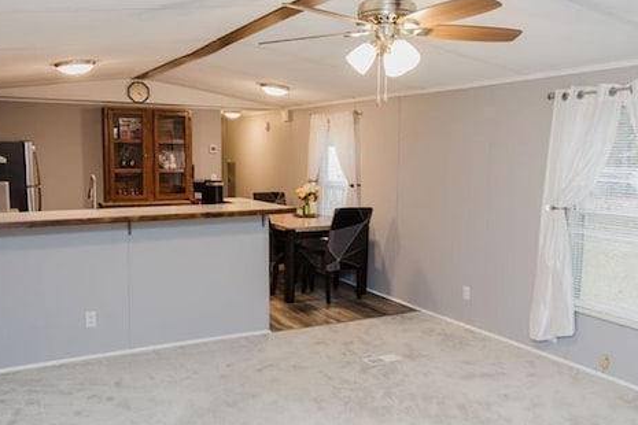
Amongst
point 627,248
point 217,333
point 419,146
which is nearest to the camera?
point 627,248

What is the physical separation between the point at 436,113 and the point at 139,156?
3.67 meters

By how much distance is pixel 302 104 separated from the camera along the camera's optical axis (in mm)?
7383

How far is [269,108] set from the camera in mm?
7992

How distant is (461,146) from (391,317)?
1.64 meters

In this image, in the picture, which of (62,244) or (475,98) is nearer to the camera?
(62,244)

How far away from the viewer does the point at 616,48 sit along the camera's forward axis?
138 inches

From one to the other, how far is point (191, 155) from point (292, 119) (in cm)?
142

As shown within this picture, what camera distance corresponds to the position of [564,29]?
10.8 ft

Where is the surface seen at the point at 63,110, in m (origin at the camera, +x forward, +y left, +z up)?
(6.85, 2.98, 1.19)

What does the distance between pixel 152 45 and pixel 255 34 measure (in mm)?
834

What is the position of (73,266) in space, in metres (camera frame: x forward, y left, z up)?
(4.13, 1.73, -0.38)

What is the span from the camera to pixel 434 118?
5339mm

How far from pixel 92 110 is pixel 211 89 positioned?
144 centimetres

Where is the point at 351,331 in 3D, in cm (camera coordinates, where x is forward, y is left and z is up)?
(491, -27, -99)

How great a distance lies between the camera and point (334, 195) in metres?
6.95

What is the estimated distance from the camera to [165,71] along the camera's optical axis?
6046mm

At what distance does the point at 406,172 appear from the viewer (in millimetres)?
5733

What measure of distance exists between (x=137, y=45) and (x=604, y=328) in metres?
3.79

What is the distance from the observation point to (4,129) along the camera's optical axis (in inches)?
261

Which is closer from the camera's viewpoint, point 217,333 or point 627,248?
point 627,248

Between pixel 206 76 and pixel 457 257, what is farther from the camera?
pixel 206 76

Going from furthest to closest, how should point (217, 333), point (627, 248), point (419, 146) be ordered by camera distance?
1. point (419, 146)
2. point (217, 333)
3. point (627, 248)
